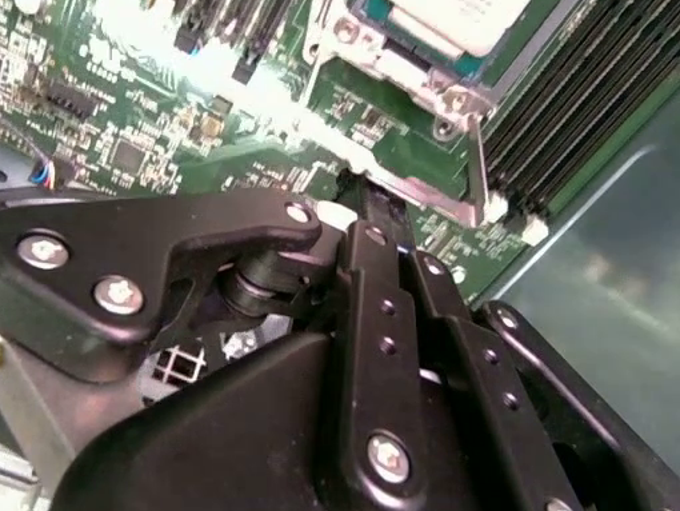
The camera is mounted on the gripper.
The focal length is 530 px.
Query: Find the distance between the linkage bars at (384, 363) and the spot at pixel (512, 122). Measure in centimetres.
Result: 14.4 centimetres
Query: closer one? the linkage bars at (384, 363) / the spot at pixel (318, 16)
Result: The closer one is the linkage bars at (384, 363).
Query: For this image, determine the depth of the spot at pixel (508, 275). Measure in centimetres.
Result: 23.7 centimetres.
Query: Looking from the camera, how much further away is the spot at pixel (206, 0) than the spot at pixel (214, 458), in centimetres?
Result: That's about 10.7 centimetres.
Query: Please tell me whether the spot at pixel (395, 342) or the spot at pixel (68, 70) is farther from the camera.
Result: The spot at pixel (68, 70) lies farther out.
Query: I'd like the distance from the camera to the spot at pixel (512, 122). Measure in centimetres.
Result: Roughly 19.7 centimetres.
